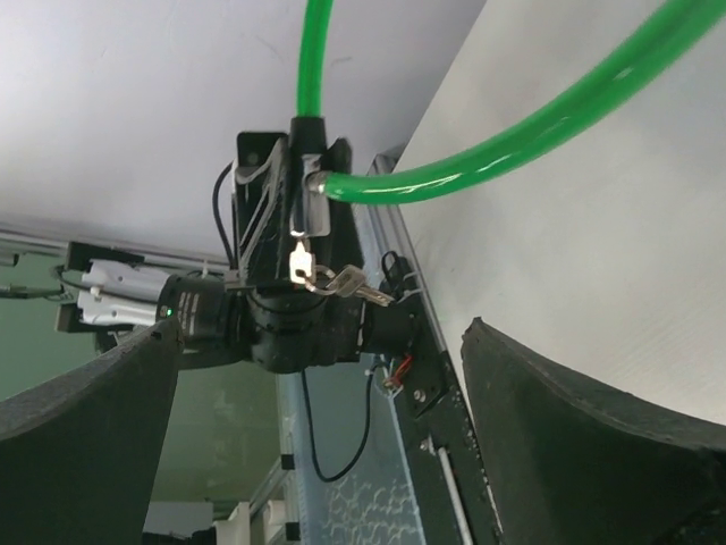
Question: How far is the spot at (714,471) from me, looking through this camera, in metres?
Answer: 0.055 metres

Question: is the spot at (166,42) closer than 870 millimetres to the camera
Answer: yep

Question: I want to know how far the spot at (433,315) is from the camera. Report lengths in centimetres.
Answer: 56.9 centimetres

